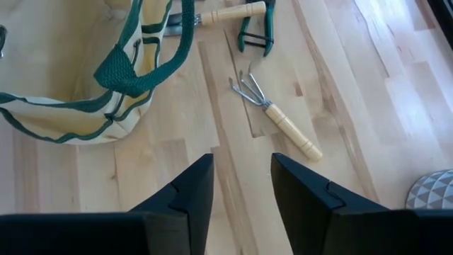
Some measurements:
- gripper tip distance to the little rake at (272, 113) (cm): 21
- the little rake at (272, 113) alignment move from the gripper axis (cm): 5 right / 4 down
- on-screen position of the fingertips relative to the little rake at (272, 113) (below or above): below
